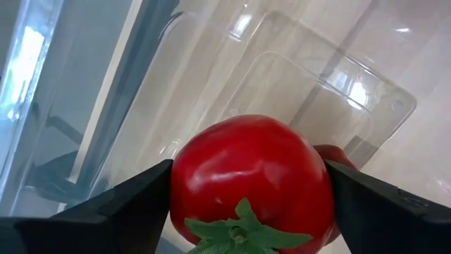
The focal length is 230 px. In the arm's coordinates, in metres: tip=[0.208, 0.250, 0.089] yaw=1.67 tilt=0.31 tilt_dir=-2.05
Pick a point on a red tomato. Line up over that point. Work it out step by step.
Red tomato: at (248, 159)
Spot straight below the gripper: (248, 168)
Offset right in the picture ≈ 0.004 m
Offset up in the picture ≈ 0.014 m
Picture right, in the arm's axes = (cos(yaw), sin(yaw)) = (cos(1.67), sin(1.67)) = (-0.099, 0.995)
Picture up, in the arm's axes = (-sin(yaw), cos(yaw)) = (-0.995, -0.099)
Move = offset right × picture right + offset up × picture up = 0.004 × (-0.099, 0.995) + 0.014 × (-0.995, -0.099) = (-0.014, 0.003) m
Target = tip + move = (0.208, 0.250) + (-0.014, 0.003) = (0.194, 0.253) m
Distance to move = √((-0.014)² + 0.003²) = 0.014 m
Lined up to begin with (within 0.02 m)? 0.014 < 0.02, so yes
